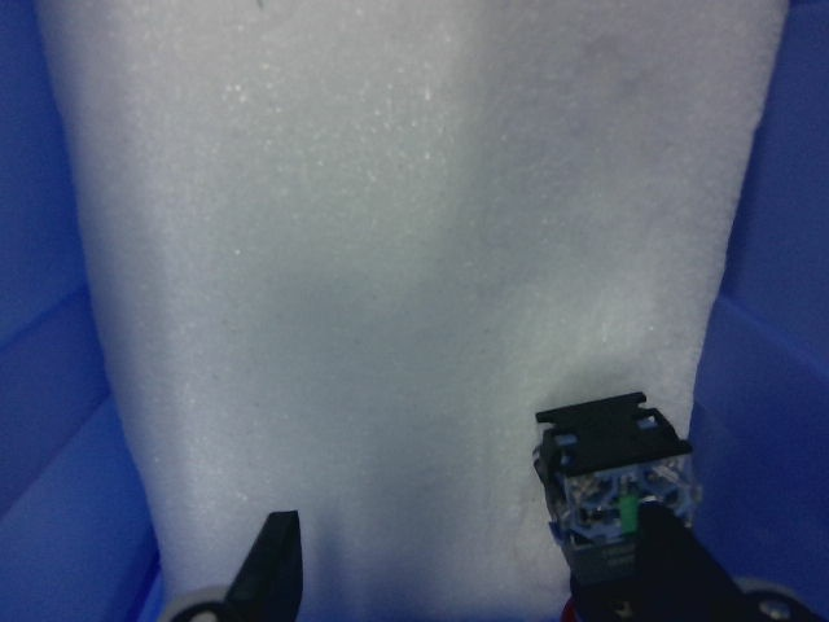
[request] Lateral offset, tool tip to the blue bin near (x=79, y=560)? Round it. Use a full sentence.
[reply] The horizontal offset in the image from the tool tip to the blue bin near (x=79, y=560) is 0.11 meters to the left.
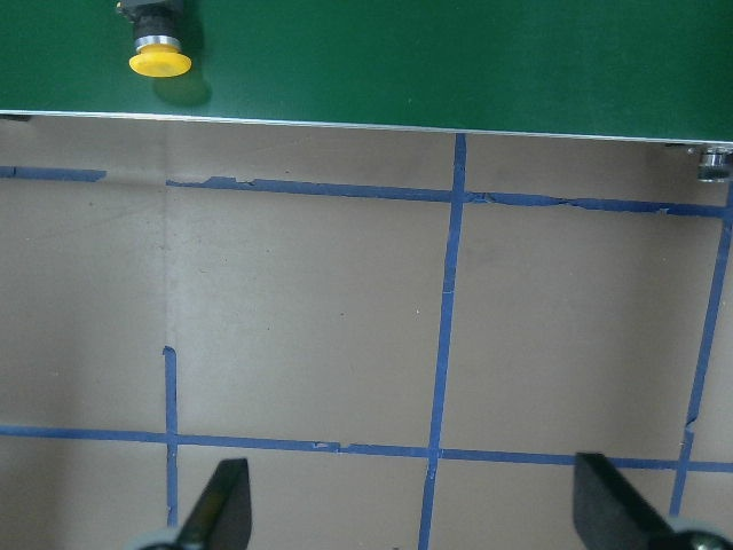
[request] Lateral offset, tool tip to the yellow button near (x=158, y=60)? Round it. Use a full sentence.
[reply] The horizontal offset in the image from the tool tip to the yellow button near (x=158, y=60) is 0.15 meters to the left.
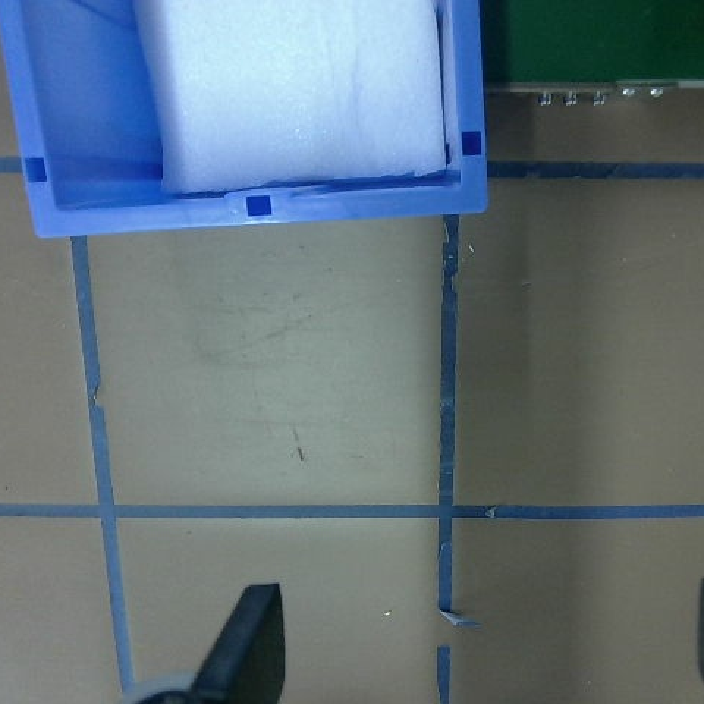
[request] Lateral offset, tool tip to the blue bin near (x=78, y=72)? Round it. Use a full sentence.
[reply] The horizontal offset in the image from the tool tip to the blue bin near (x=78, y=72) is 0.18 meters to the left.
